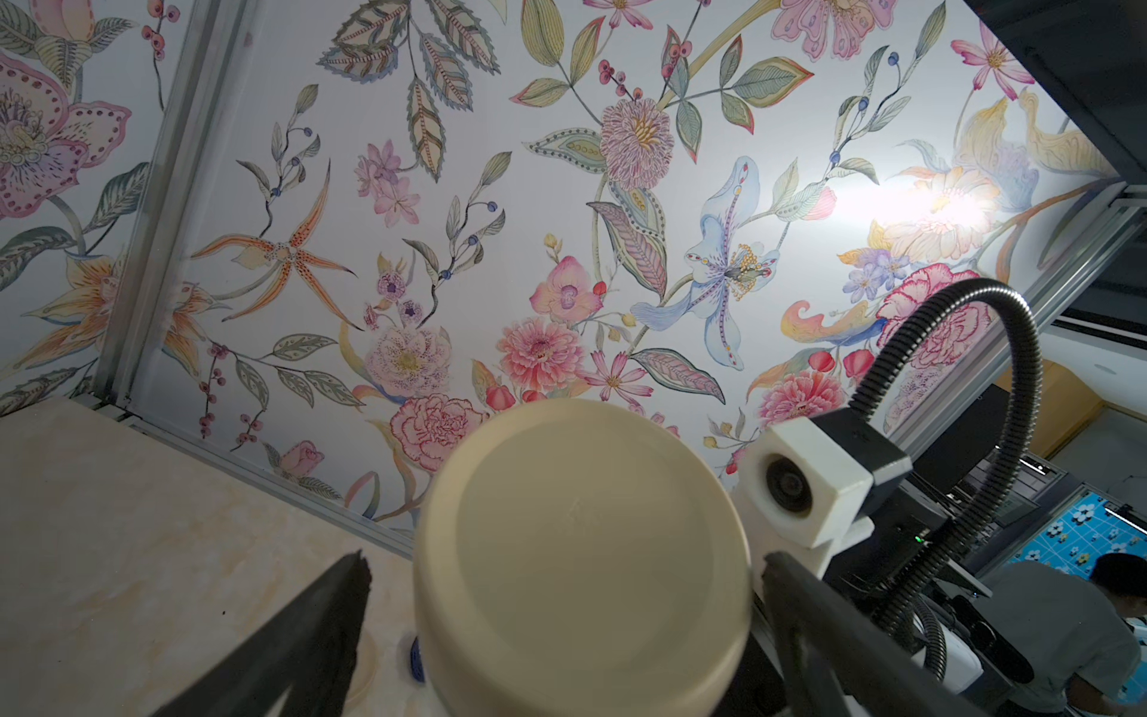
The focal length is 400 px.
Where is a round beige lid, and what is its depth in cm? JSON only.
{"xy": [583, 551], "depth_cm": 9.0}
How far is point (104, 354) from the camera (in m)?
0.52
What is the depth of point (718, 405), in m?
0.61
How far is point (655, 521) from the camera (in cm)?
9.8
